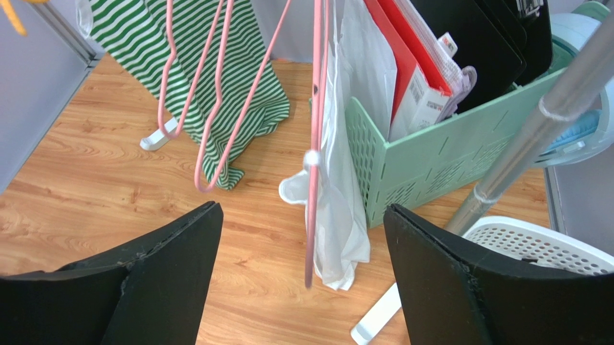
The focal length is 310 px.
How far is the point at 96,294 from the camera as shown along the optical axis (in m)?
0.061

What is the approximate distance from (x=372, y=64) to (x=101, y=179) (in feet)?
2.052

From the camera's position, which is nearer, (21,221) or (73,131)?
(21,221)

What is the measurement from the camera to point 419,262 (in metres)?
0.102

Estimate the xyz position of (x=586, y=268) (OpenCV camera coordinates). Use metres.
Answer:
(0.396, 0.135, 0.427)

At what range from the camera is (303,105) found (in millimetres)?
706

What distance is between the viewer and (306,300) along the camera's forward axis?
1.673ft

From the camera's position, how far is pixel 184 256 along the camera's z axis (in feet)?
0.344

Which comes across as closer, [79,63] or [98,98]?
[98,98]

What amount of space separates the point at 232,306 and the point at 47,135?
0.652 meters

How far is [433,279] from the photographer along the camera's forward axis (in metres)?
0.091

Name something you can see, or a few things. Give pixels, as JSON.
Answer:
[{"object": "hanger", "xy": [315, 143]}]

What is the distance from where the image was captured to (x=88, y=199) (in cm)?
65.5

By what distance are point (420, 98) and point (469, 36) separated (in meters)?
0.119

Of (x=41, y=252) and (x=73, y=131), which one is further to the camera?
(x=73, y=131)

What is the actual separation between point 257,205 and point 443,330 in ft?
1.748

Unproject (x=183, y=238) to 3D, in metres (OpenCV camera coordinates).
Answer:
(-0.040, 0.023, 0.103)

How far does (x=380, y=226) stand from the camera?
55.3 centimetres
